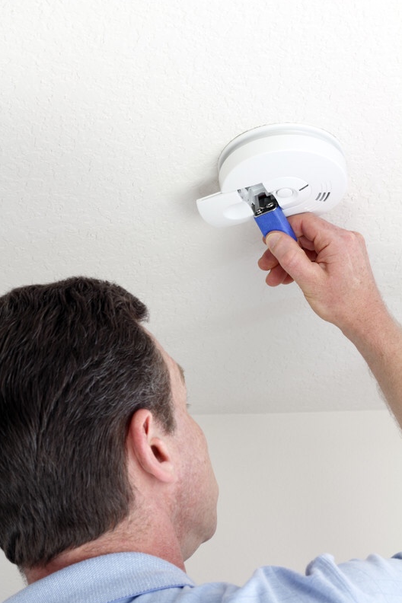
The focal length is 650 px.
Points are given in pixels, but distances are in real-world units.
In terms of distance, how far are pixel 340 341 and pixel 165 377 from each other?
606 mm

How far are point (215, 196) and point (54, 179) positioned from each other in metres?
0.22

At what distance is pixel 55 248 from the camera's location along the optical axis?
108 cm

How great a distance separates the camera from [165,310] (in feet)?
4.18

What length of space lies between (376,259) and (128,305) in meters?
0.47

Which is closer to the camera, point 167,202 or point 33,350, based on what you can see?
point 33,350

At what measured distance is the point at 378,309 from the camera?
96 centimetres

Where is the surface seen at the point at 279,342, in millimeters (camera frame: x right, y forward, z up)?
(164, 1375, -87)

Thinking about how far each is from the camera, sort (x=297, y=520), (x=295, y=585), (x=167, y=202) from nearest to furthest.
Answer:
(x=295, y=585) → (x=167, y=202) → (x=297, y=520)

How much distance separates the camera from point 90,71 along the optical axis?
0.73 meters

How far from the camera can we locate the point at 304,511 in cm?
164

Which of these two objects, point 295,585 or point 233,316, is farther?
point 233,316

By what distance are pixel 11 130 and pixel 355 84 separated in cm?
42

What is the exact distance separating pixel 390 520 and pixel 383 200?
96 cm

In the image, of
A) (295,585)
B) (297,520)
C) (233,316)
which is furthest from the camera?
(297,520)

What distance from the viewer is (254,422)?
177 cm

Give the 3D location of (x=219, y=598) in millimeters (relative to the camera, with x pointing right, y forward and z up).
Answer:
(19, 680, -309)

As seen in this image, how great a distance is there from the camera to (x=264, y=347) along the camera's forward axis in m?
1.40

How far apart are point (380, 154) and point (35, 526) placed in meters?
0.63

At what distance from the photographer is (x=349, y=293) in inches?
37.5

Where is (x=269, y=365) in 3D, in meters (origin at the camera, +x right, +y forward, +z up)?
(0.15, 1.48, -0.15)

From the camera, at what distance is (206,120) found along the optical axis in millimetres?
802

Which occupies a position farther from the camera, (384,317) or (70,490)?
(384,317)
